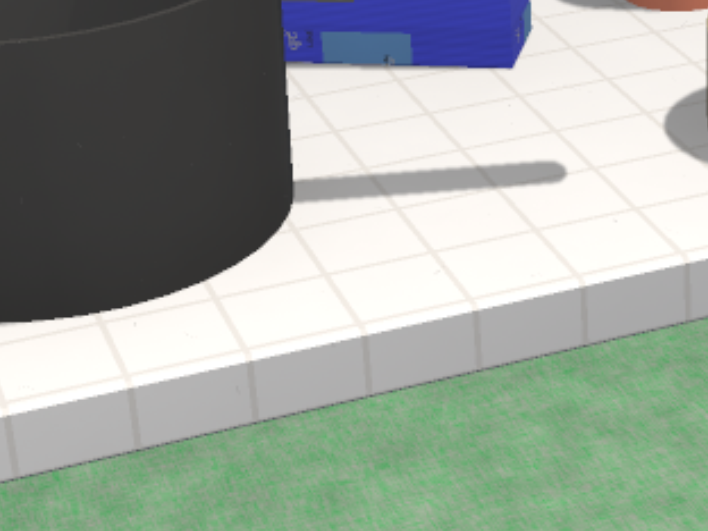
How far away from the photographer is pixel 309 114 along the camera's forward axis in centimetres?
105.1

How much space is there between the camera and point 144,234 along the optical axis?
34.86 inches

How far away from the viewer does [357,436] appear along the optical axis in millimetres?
2413

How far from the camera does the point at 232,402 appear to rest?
0.859 meters

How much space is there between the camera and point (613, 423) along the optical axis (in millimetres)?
2393

